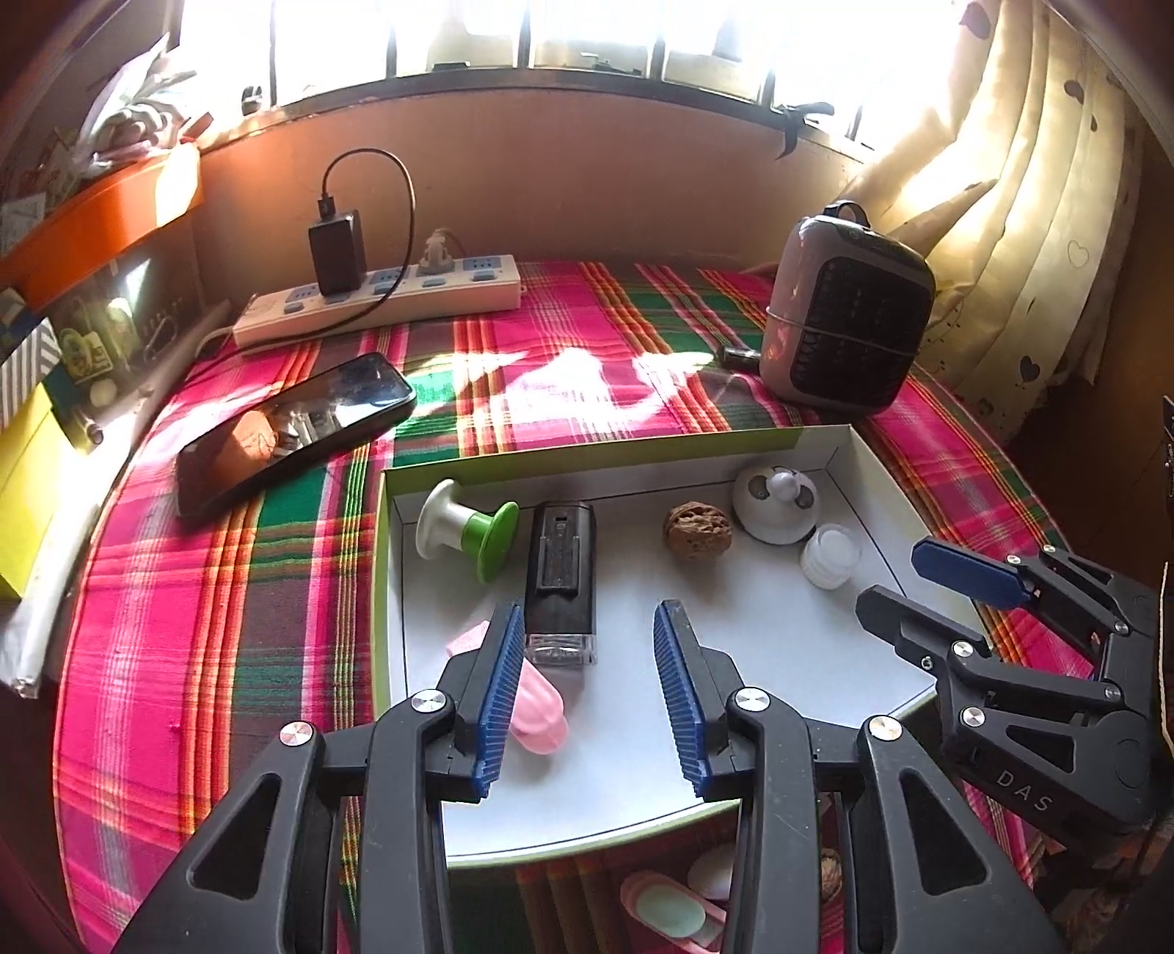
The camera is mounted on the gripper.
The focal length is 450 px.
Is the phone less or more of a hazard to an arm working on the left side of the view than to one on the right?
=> more
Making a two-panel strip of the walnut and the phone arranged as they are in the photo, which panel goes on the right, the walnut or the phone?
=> the walnut
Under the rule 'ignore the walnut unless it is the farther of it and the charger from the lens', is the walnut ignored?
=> yes
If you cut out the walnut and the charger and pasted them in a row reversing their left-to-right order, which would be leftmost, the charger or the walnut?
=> the walnut
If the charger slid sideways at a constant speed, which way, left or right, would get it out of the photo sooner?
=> left
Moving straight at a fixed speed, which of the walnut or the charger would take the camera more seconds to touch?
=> the charger
